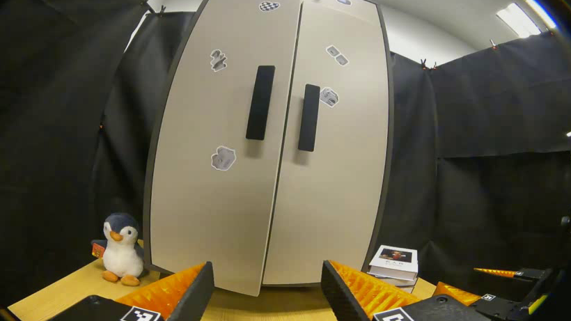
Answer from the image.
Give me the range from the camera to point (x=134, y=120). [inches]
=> roughly 27.6 in
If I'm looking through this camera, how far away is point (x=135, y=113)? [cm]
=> roughly 70.1 cm
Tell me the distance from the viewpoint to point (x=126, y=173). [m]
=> roughly 0.691 m
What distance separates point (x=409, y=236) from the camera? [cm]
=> roughly 74.2 cm
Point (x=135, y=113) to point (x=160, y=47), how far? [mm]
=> roughly 347 mm
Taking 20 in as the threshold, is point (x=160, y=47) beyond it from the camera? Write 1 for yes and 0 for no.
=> 1
